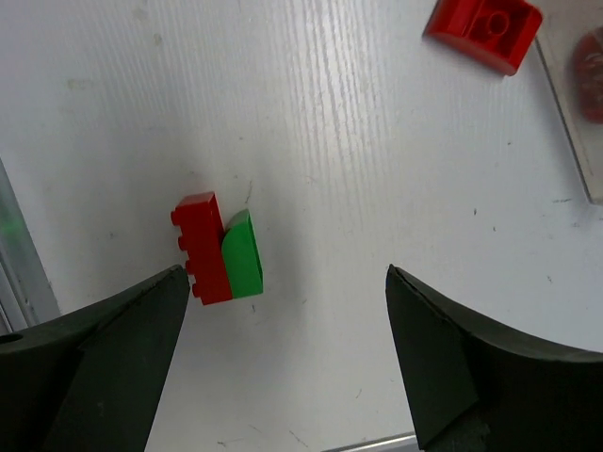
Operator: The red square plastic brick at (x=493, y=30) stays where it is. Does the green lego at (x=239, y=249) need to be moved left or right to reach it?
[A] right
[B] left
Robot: [A]
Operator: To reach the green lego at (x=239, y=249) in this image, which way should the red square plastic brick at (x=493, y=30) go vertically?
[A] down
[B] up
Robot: [A]
